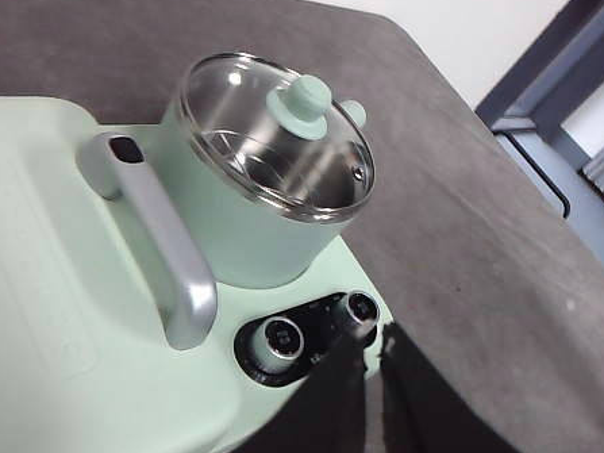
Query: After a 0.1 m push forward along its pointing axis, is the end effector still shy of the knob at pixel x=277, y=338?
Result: Yep
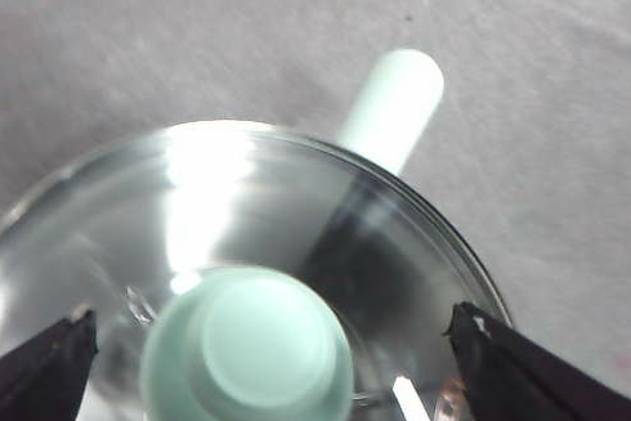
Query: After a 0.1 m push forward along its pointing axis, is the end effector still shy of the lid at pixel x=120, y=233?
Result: Nope
